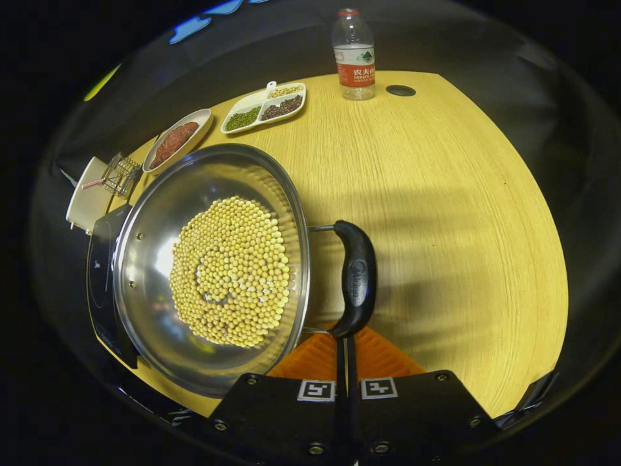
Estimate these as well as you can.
Q1. Can you tell how much farther the camera is from the spot at (440, 118) than from the spot at (382, 211)? (in centimeters) Answer in JSON.
A1. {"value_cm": 3.0}

Q2. how far away is the spot at (193, 188) from the camera in this shot
(in centimeters) Answer in JSON.
A2. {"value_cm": 22.0}

Q3. Report the depth value at the spot at (205, 151). (in centimeters) Answer in JSON.
A3. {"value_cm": 19.0}

Q4. between the spot at (512, 298) and the spot at (202, 332) which is further from camera
Answer in JSON.
A4. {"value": "spot at (202, 332)"}

Q5. How far back from the lens is the spot at (411, 282)? (in centimeters) Answer in JSON.
A5. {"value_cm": 15.3}

